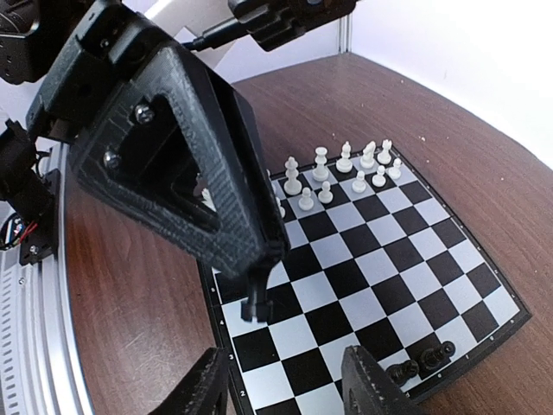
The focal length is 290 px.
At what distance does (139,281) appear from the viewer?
27.7 centimetres

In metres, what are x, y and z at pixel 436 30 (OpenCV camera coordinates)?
(0.320, -0.358, 0.469)

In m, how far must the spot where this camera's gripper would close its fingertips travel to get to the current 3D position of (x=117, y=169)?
0.092

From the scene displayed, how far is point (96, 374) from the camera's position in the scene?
0.680ft

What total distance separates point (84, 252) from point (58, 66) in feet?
0.986

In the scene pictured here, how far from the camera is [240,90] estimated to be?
0.544 meters

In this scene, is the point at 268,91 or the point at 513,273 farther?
the point at 268,91

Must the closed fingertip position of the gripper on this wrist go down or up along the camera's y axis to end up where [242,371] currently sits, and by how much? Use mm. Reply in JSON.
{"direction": "down", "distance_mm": 74}

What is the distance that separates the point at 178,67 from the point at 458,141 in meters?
0.456

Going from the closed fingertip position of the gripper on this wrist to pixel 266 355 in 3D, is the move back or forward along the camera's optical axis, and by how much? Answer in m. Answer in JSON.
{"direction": "forward", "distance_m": 0.118}

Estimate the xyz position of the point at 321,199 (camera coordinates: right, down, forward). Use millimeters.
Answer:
(44, -7, 311)

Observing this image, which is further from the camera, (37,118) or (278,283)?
(278,283)

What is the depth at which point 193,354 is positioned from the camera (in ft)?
0.741

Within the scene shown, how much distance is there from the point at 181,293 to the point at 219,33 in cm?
23.8

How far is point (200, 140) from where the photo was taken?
0.087m

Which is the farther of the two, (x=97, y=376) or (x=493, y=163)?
(x=493, y=163)

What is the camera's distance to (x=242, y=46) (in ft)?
1.916

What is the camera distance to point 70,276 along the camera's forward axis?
11.07 inches

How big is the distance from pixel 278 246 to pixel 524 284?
1.015 feet

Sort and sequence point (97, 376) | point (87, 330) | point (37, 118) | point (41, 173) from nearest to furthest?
1. point (37, 118)
2. point (97, 376)
3. point (87, 330)
4. point (41, 173)

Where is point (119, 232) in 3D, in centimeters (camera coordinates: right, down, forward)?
(-19.8, 3.3, 32.4)

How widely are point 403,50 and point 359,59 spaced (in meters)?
0.115

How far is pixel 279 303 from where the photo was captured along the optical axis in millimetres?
240

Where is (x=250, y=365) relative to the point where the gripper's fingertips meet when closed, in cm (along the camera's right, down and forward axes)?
(-2.5, 7.0, 11.3)

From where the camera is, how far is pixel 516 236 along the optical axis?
27.8cm

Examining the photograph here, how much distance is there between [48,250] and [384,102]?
57.9 centimetres

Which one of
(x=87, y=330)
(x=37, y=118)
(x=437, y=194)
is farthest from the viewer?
(x=437, y=194)
